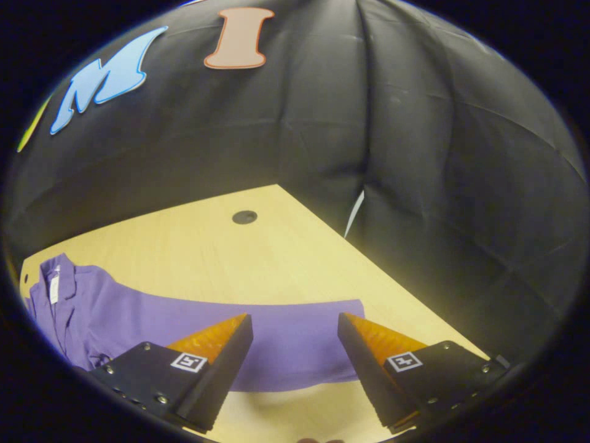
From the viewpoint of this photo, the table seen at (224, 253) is 10.1 inches away.
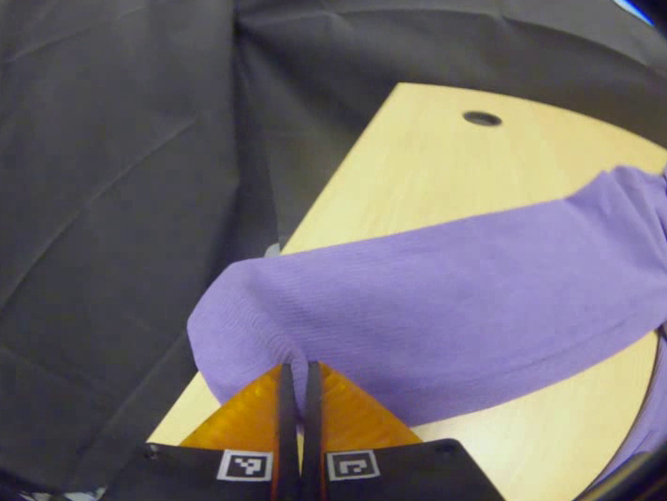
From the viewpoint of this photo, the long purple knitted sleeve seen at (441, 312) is 7.1 inches away.
